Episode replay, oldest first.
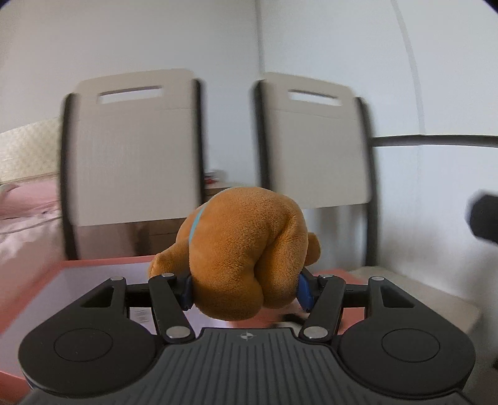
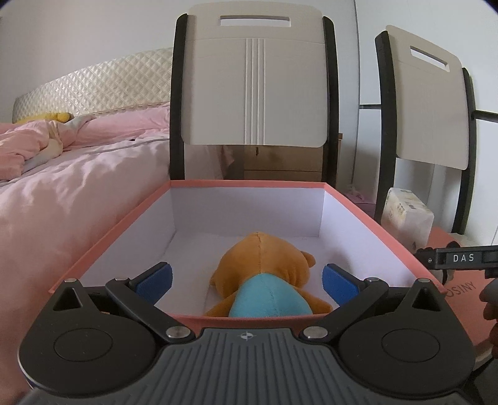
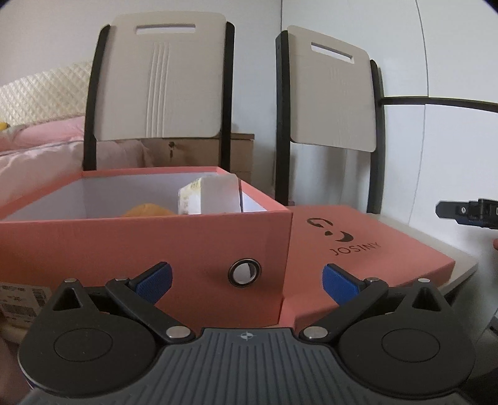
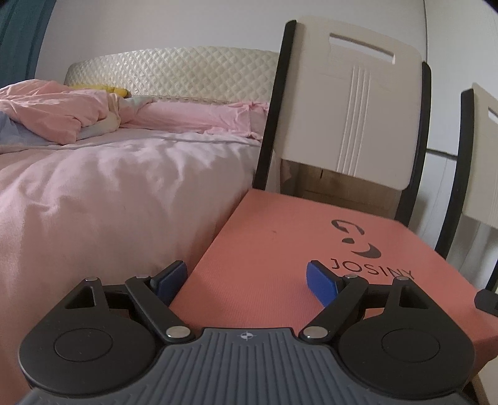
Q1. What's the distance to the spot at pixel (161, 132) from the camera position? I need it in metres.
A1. 0.682 m

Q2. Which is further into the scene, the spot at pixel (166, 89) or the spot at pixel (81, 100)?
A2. the spot at pixel (166, 89)

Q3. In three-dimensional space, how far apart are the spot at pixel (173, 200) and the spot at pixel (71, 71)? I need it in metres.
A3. 2.130 m

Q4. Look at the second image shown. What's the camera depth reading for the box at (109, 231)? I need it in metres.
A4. 0.223 m

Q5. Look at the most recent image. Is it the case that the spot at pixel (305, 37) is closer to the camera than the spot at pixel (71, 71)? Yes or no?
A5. yes

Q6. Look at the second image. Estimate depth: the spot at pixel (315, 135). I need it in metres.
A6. 0.438 m

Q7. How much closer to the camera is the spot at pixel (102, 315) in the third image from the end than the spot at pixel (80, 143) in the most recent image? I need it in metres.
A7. 0.364 m

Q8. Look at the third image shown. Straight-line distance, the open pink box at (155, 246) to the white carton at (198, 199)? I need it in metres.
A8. 0.141 m

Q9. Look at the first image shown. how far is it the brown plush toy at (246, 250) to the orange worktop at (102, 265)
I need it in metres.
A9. 0.413 m

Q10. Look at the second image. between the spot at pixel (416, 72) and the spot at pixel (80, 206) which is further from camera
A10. the spot at pixel (416, 72)

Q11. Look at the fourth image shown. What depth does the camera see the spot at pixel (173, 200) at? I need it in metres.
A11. 0.207 m

